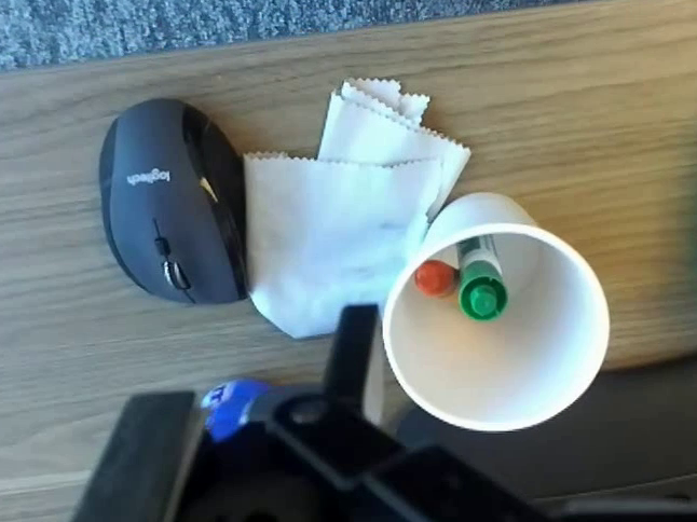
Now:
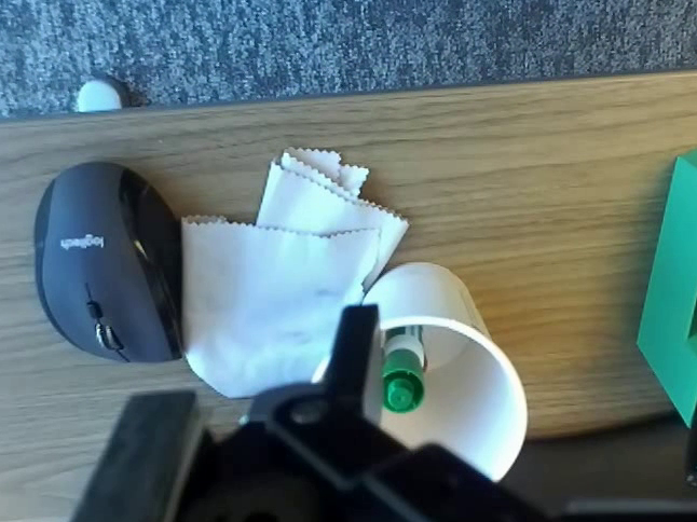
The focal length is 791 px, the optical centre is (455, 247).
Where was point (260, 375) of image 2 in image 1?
[326, 313]
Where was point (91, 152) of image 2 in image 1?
[151, 91]
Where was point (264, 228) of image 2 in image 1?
[326, 161]
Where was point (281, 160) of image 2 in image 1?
[341, 90]
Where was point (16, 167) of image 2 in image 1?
[78, 110]
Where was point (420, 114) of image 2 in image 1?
[479, 38]
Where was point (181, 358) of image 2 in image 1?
[247, 299]
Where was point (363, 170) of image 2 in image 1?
[423, 99]
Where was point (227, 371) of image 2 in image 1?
[292, 310]
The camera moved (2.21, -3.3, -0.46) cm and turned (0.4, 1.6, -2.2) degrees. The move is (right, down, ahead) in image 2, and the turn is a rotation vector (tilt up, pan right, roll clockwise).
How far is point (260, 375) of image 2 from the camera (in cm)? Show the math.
Match in image 1: (326, 313)
Lens distortion: small
Without the rotation = (326, 313) rotated by (-0.4, -1.6, 2.2) degrees = (301, 313)
Disparity in y = 313 - 375 = -62 px
Pixels from centre = 313 - 247 = 66 px
Depth = (focal length * move down - pixels from centre * move ahead) / disparity = (791 * (-3.3) - 66 * (-0.46)) / (-62) = (-2610.3 - (-30.36)) / (-62) = -2579.94 / (-62) = 41.6 cm
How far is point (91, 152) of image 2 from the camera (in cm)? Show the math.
Match in image 1: (151, 91)
Lens distortion: small
Without the rotation = (151, 91) rotated by (-0.4, -1.6, 2.2) degrees = (132, 83)
Disparity in y = 83 - 152 = -69 px
Pixels from centre = 83 - 247 = -164 px
Depth = (focal length * move down - pixels from centre * move ahead) / disparity = (791 * (-3.3) - (-164) * (-0.46)) / (-69) = (-2610.3 - 75.44) / (-69) = -2685.74 / (-69) = 38.9 cm
